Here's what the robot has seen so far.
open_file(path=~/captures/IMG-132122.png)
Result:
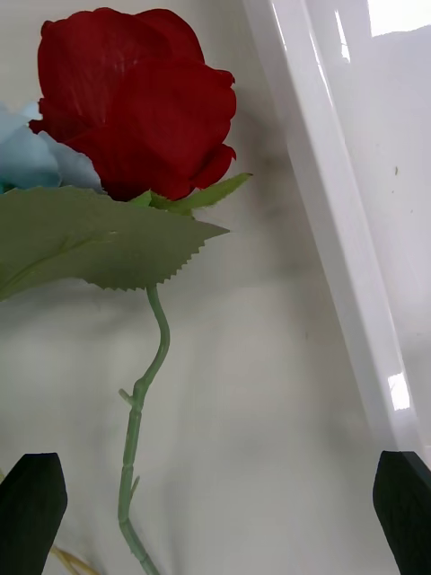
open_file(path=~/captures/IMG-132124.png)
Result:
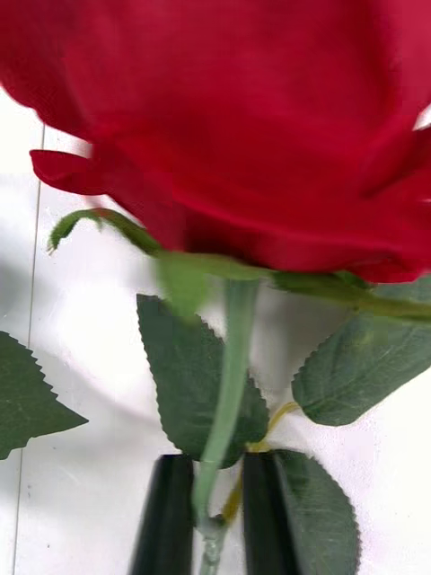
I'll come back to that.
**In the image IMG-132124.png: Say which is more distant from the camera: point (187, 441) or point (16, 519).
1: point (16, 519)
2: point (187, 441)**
1

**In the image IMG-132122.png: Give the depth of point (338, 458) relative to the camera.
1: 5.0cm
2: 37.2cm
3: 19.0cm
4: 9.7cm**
3

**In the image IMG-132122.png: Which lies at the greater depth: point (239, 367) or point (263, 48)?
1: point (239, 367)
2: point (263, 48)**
1

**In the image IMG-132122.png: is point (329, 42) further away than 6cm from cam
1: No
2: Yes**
2

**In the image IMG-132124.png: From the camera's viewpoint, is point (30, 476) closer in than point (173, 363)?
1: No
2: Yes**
1

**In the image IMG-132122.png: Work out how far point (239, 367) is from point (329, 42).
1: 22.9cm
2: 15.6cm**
2

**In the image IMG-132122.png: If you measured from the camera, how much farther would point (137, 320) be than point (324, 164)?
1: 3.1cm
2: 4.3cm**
2

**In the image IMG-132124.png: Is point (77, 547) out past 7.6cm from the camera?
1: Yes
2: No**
1

